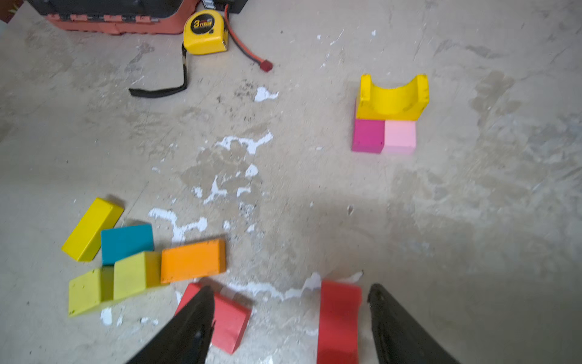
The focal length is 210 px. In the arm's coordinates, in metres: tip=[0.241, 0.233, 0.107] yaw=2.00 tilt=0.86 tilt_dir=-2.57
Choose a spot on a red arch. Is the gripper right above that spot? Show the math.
Red arch: pixel (338, 315)
Going straight down, the gripper lands at: (305, 284)
Error right in the image ≈ 0.027 m
Error up in the image ≈ -0.019 m
Image right, in the arm's axes = (cos(yaw), sin(yaw)) = (cos(2.00), sin(2.00)) = (-0.416, 0.909)
Image up, in the arm's axes = (-sin(yaw), cos(yaw)) = (-0.909, -0.416)
Move = error right * image right + error up * image up = 0.027 * (-0.416, 0.909) + (-0.019) * (-0.909, -0.416) = (0.006, 0.032) m
Goal = tip + move = (0.241, 0.233) + (0.006, 0.032) = (0.247, 0.265) m
Distance to move = sqrt(0.006^2 + 0.032^2) = 0.033 m
Lined up (within 0.02 m)? 0.033 >= 0.02, so no
